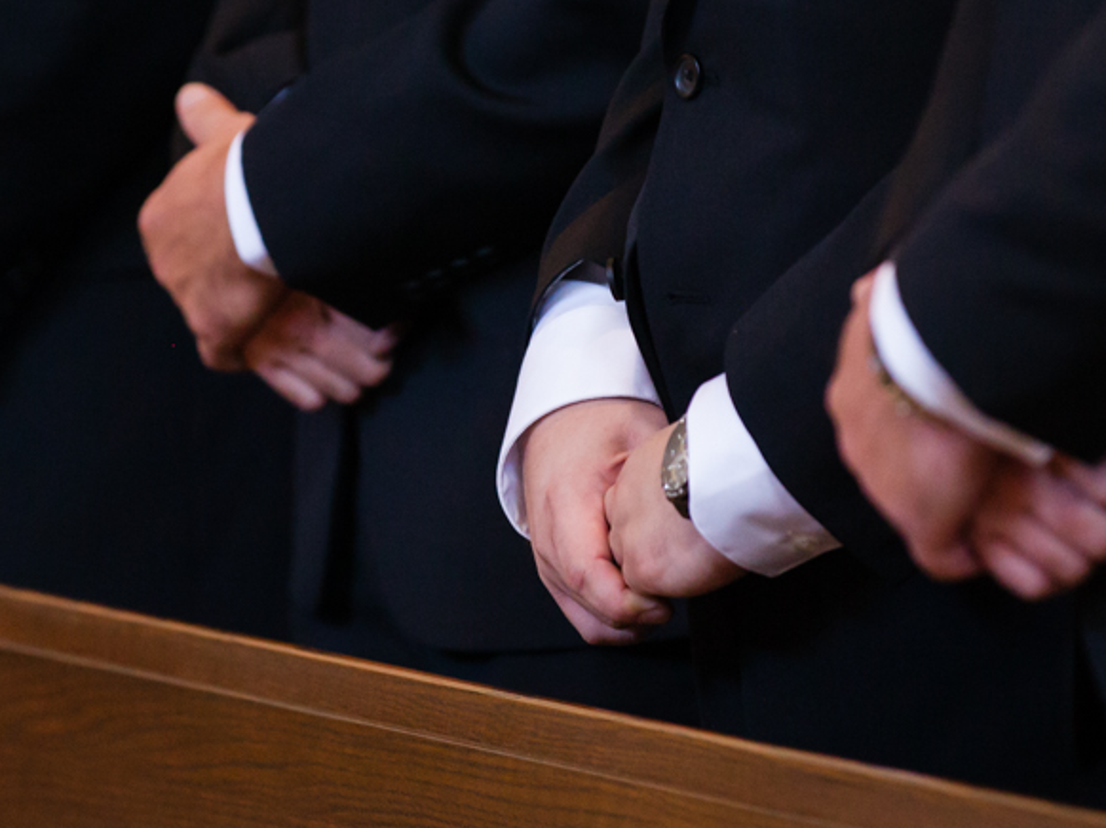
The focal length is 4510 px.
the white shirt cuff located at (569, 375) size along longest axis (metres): 0.11
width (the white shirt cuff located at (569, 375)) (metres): 0.06
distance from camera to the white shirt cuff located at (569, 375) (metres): 1.98
